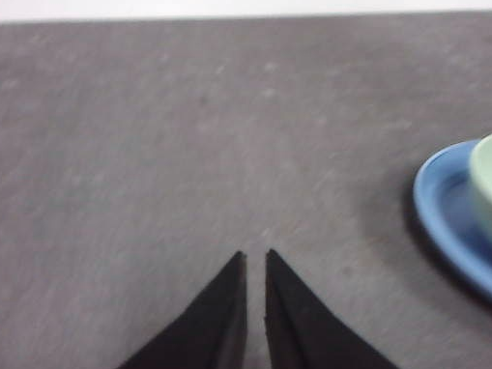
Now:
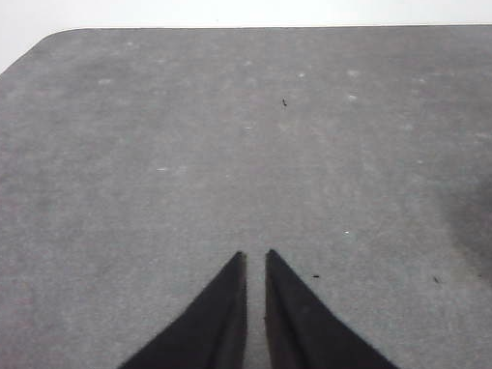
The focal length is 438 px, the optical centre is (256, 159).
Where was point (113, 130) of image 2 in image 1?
[21, 139]
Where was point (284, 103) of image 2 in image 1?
[203, 101]
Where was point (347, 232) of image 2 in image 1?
[266, 231]
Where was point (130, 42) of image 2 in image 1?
[35, 38]
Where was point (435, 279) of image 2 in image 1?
[346, 270]
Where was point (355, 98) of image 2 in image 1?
[272, 92]
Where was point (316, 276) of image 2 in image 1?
hidden
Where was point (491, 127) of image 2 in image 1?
[396, 117]
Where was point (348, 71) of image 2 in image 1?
[265, 65]
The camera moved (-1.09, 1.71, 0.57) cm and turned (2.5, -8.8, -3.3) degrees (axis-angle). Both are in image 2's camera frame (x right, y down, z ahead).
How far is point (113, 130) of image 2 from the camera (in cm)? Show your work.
Same point in image 1: (21, 139)
Lens distortion: small
Without the rotation = (21, 139) rotated by (-2.5, 8.8, 3.3) degrees = (103, 148)
Parallax in y = 148 - 130 = 18 px
Pixels from centre = 148 - 159 = -11 px
Depth = (focal length * move down - pixels from centre * move ahead) / parallax = (438 * 1.71 - (-11) * 0.57) / 18 = (748.98 - (-6.27)) / 18 = 755.25 / 18 = 42.0 cm
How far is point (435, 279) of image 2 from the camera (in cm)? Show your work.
Same point in image 1: (346, 270)
Lens distortion: small
Without the rotation = (346, 270) rotated by (-2.5, 8.8, 3.3) degrees = (413, 303)
Parallax in y = 303 - 279 = 24 px
Pixels from centre = 303 - 159 = 144 px
Depth = (focal length * move down - pixels from centre * move ahead) / parallax = (438 * 1.71 - 144 * 0.57) / 24 = (748.98 - 82.08) / 24 = 666.9 / 24 = 27.8 cm
